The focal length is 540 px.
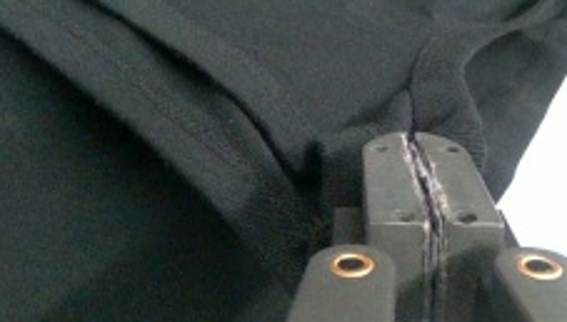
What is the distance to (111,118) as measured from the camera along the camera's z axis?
15.2cm

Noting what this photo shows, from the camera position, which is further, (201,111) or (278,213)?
(201,111)

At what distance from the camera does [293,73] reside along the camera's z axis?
0.193 m

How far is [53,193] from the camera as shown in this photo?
12.7 centimetres

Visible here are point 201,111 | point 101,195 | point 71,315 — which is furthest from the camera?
point 201,111

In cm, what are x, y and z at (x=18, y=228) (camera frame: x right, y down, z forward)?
(-6.1, 1.6, 13.7)

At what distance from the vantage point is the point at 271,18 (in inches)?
8.25

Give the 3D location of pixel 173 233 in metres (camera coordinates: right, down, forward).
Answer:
(-0.026, 0.017, 0.136)

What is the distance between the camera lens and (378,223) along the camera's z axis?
0.265 ft

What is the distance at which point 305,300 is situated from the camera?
6.7 cm

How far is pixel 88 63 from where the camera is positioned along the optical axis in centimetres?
15.6

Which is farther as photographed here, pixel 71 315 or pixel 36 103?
pixel 36 103

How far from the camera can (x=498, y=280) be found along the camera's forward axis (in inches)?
2.67

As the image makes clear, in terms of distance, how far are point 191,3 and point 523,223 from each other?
0.152 m

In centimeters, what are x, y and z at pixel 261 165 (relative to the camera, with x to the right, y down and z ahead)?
(-0.6, 0.1, 15.3)

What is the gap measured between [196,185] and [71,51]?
0.055 m

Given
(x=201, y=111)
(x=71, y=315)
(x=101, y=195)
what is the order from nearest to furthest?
(x=71, y=315), (x=101, y=195), (x=201, y=111)

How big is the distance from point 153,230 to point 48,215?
22mm

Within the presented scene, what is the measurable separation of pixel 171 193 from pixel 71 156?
0.081ft

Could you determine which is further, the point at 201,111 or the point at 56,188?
the point at 201,111

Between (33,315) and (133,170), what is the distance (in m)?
0.039

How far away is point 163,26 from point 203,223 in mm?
71

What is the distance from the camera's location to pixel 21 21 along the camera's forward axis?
0.158m
